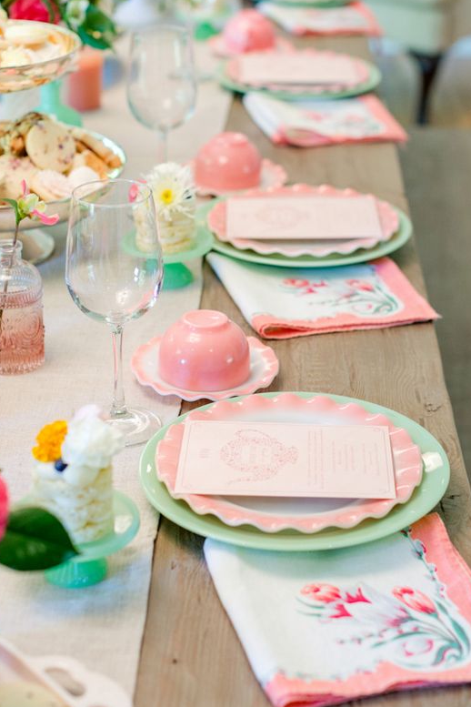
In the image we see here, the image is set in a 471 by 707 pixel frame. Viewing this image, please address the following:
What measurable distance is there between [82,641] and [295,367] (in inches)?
16.9

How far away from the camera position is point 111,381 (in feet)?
3.59

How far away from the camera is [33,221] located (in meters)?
1.22

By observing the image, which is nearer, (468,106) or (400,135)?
(400,135)

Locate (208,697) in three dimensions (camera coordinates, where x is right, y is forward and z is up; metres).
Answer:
(-0.02, 0.72, -0.22)

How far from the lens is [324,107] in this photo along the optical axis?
1.87 metres

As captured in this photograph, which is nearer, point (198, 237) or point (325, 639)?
point (325, 639)

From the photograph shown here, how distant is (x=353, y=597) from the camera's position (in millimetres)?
808

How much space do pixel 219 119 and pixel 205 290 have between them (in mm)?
638

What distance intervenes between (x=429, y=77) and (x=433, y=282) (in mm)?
2070

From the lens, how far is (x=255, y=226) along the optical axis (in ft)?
4.46

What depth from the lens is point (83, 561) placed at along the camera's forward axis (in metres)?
0.80

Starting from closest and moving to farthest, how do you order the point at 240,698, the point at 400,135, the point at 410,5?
the point at 240,698
the point at 400,135
the point at 410,5

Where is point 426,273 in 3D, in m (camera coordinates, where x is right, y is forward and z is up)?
(0.35, 2.05, 0.15)

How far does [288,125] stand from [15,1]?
46 cm

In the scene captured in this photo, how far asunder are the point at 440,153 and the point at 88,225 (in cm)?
177

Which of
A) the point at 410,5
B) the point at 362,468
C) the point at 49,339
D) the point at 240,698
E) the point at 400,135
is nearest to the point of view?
the point at 240,698

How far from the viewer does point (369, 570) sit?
833 millimetres

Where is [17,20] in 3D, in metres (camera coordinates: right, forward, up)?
(-0.28, 1.44, 0.43)

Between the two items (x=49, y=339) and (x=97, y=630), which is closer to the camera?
(x=97, y=630)

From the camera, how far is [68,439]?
2.53ft

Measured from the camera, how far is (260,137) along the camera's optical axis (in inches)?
69.0

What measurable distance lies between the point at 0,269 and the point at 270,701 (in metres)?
0.53
